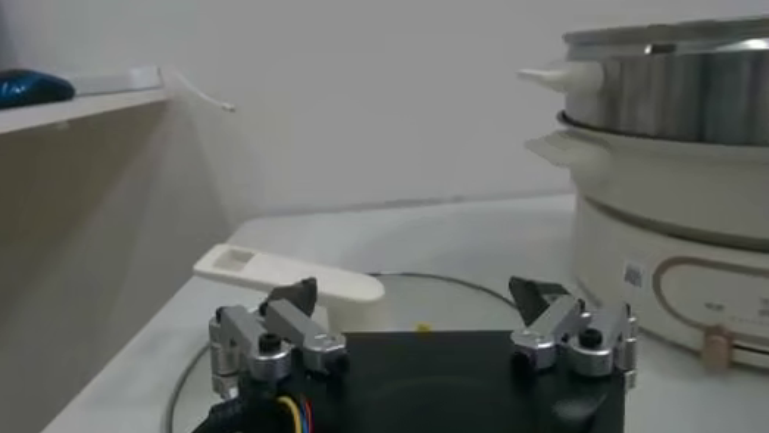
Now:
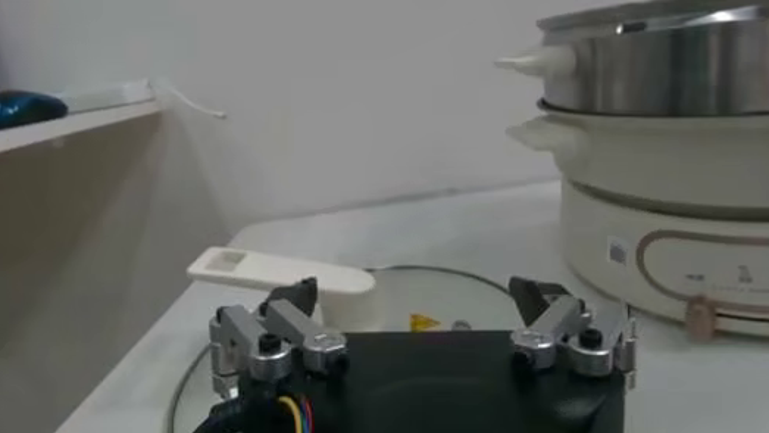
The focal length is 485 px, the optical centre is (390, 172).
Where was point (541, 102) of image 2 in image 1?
[562, 116]
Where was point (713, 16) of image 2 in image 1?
[747, 44]
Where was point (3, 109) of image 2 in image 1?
[10, 88]
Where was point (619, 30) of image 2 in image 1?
[648, 50]
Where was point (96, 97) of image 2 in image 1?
[103, 81]
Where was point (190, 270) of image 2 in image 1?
[196, 267]
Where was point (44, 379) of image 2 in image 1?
[32, 362]
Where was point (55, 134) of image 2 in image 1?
[61, 117]
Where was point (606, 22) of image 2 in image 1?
[635, 42]
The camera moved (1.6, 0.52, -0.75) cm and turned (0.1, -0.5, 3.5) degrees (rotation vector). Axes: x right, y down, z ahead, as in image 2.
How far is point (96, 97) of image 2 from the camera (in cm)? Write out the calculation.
In image 1: (103, 81)
Lens distortion: small
Corrected for the turn = (103, 81) rotated by (-0.1, 0.5, -3.5) degrees = (104, 100)
Shift in x = 104 - 96 = 8 px, too small to triangulate
Depth ≈ 68.7 cm
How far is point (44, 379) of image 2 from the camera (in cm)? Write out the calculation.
In image 1: (32, 362)
Lens distortion: small
Corrected for the turn = (32, 362) rotated by (-0.1, 0.5, -3.5) degrees = (50, 383)
Shift in x = 50 - 44 = 6 px, too small to triangulate
Depth ≈ 88.2 cm
